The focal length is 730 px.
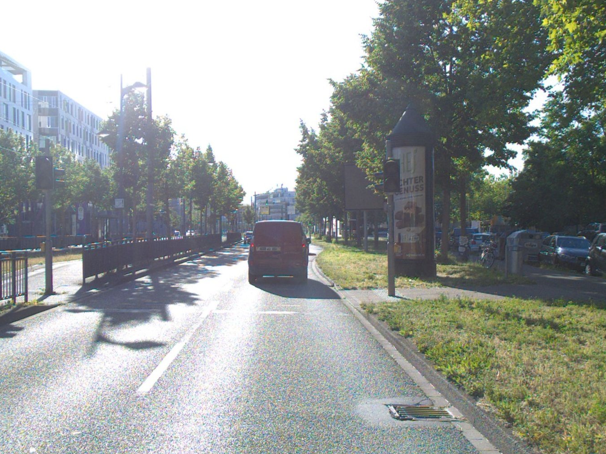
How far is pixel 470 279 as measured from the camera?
69.7 feet

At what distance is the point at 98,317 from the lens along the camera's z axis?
13.4 metres

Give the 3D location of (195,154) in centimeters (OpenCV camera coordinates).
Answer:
(-724, -466, 4880)

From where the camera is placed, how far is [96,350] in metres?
9.69

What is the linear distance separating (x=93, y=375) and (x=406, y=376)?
3.52 meters

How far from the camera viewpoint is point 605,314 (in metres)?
11.7

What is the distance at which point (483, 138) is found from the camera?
26893 millimetres

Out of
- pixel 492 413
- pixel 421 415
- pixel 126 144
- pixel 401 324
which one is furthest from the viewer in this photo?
pixel 126 144

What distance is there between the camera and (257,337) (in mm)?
10948

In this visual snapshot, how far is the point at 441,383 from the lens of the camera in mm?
7561

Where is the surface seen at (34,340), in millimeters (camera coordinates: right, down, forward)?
(-3908, 1576, 10518)

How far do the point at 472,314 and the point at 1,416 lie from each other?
8325mm

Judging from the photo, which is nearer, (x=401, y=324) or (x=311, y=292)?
(x=401, y=324)

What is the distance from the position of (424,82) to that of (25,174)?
1200 inches

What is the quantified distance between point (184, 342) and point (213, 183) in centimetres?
3906

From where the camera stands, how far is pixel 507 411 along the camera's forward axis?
5.78 m

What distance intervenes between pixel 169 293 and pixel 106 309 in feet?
11.9

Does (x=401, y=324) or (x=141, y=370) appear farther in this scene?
(x=401, y=324)

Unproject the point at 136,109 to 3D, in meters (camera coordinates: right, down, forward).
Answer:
(-6.60, -4.45, 28.86)

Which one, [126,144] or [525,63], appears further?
[126,144]

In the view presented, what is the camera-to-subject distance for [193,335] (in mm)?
11172

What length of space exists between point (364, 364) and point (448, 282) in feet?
40.2

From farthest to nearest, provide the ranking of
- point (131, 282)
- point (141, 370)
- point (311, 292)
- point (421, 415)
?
point (131, 282), point (311, 292), point (141, 370), point (421, 415)
